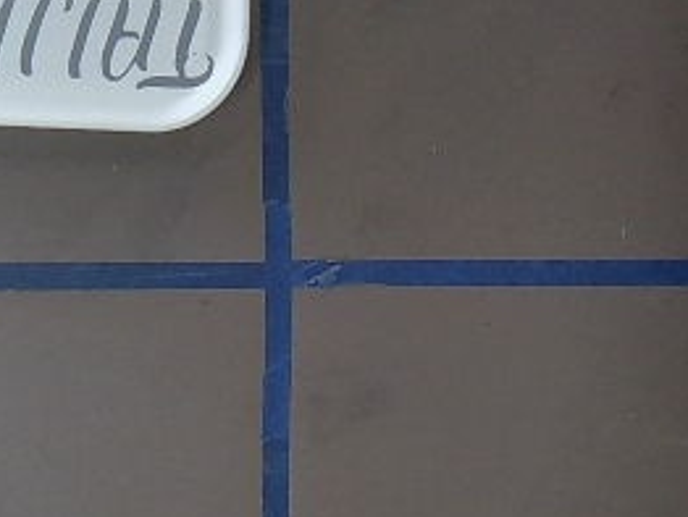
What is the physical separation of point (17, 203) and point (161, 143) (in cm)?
5.7

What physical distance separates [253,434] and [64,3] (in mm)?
170

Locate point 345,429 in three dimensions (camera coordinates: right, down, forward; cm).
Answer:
(0.0, 6.4, 45.5)

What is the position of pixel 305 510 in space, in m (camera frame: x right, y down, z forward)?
(-0.014, 0.096, 0.456)

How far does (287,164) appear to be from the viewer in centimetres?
44.7

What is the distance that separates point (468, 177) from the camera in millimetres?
453

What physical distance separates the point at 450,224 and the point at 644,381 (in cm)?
9.6

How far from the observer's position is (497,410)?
18.10 inches

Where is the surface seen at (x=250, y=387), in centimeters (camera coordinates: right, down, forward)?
(-3.5, 4.8, 45.1)

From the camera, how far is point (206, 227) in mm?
446

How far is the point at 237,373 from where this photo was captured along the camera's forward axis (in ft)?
1.48

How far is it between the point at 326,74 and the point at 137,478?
16.5 centimetres

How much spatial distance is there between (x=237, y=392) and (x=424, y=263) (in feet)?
0.28

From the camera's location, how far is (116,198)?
1.451 feet

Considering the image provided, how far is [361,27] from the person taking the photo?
17.54 inches

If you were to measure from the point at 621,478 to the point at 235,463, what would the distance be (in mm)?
148

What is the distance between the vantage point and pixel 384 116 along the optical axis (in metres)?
0.45

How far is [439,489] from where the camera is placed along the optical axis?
1.510 feet
